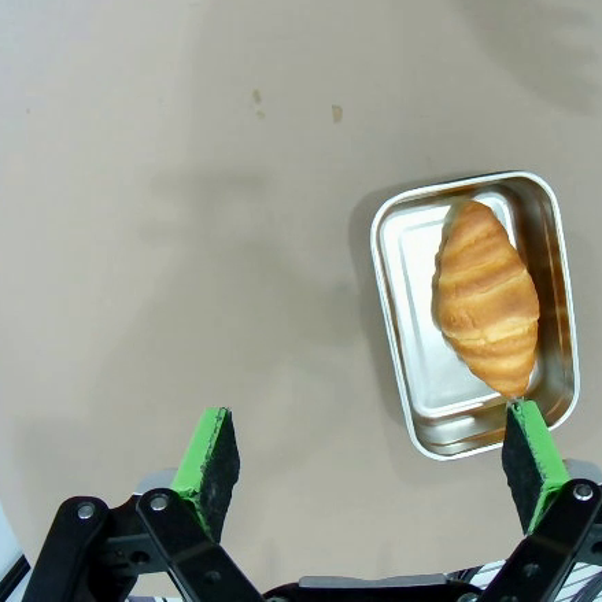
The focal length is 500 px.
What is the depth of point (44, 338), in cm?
34.6
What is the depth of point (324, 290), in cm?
35.7
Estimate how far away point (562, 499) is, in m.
0.089
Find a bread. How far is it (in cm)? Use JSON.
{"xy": [486, 294], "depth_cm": 32.1}
